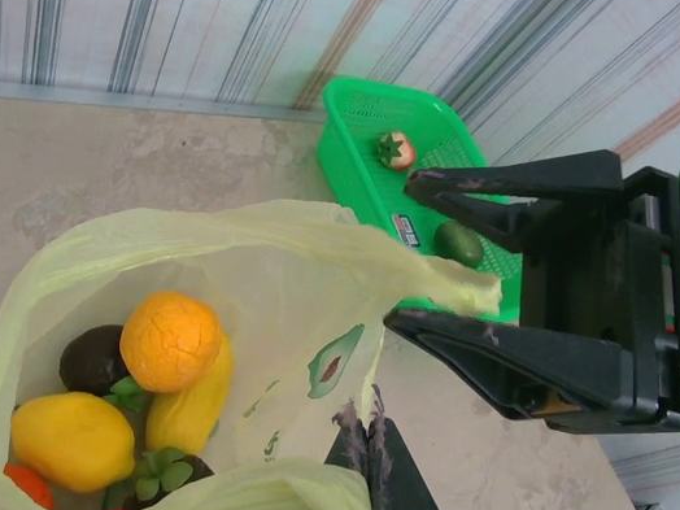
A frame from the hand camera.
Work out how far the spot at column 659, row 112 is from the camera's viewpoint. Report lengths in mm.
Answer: 681 millimetres.
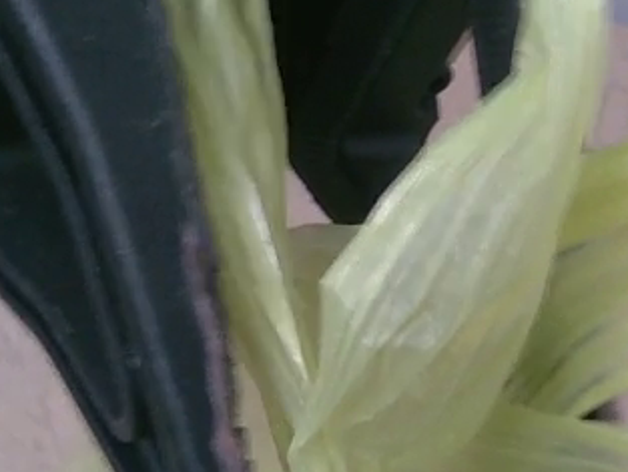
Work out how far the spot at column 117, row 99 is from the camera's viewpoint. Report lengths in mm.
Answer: 70 millimetres.
